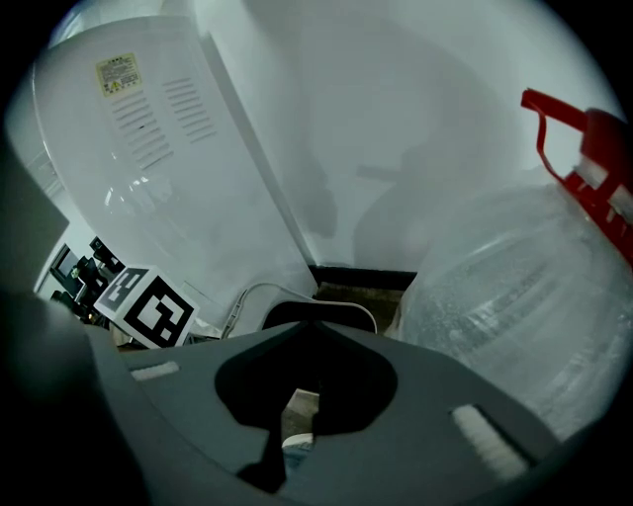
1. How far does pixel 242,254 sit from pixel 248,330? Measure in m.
Best guess: 0.159 m.
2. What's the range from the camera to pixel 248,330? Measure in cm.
Roughly 27.4 cm.
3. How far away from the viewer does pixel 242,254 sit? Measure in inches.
It's roughly 10.5 in from the lens.
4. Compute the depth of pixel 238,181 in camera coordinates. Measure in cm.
It's 23.1 cm away.
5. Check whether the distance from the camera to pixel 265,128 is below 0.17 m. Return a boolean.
False
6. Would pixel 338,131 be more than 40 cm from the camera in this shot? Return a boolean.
False
